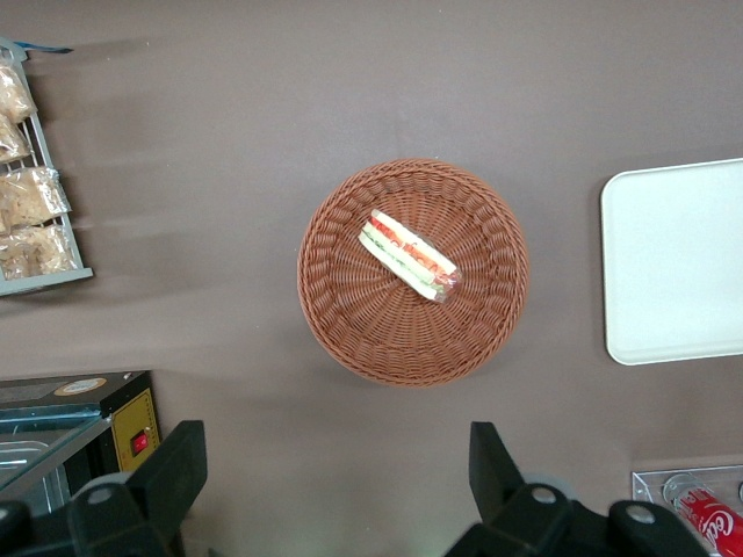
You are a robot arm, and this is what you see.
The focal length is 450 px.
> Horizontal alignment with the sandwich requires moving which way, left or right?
Right.
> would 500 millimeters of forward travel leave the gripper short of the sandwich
No.
